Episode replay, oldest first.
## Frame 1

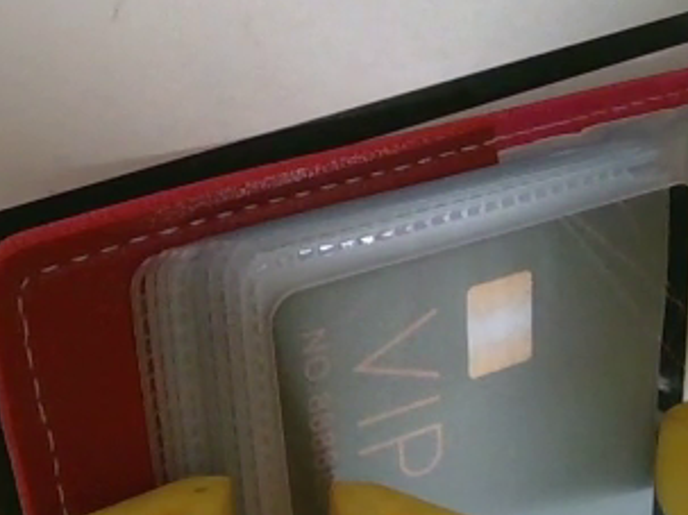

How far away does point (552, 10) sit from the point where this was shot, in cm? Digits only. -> 10.5
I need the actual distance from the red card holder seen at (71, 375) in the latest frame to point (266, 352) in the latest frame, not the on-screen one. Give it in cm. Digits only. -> 1.8
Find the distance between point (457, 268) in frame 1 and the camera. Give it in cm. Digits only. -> 9.3
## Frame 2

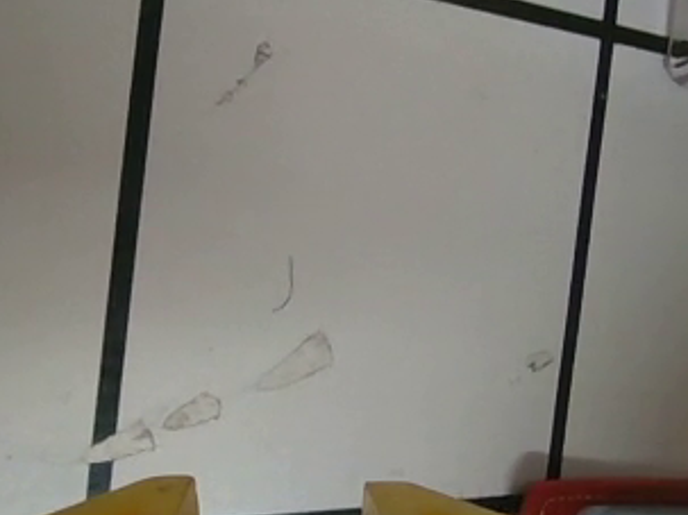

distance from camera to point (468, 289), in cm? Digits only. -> 18.0
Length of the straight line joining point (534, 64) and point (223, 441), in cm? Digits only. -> 9.5
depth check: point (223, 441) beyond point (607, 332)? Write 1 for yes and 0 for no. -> 0
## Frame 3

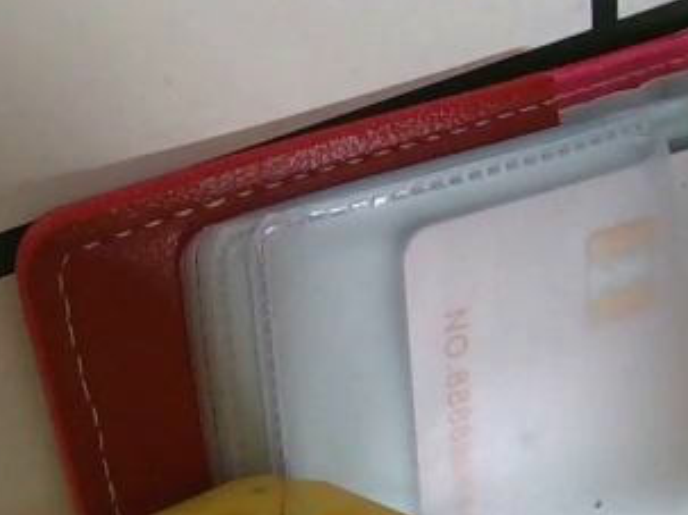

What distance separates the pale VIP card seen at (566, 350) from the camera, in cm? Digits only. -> 10.4
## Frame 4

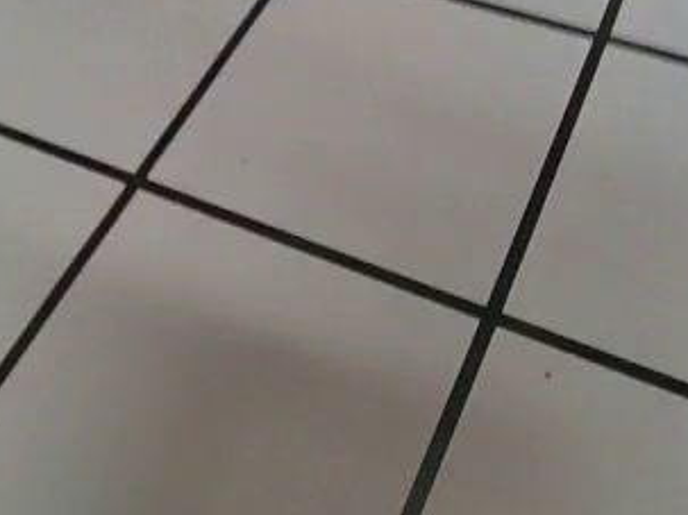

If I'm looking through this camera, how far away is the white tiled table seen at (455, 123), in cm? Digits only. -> 25.1
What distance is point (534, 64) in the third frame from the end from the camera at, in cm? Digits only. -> 18.1
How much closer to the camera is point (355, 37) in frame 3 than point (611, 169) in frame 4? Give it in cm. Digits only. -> 15.7
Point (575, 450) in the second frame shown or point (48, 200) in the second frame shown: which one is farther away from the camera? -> point (575, 450) in the second frame shown
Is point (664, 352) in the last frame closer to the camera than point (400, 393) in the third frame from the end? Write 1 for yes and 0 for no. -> 0
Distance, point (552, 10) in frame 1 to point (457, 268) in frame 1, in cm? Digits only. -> 3.5
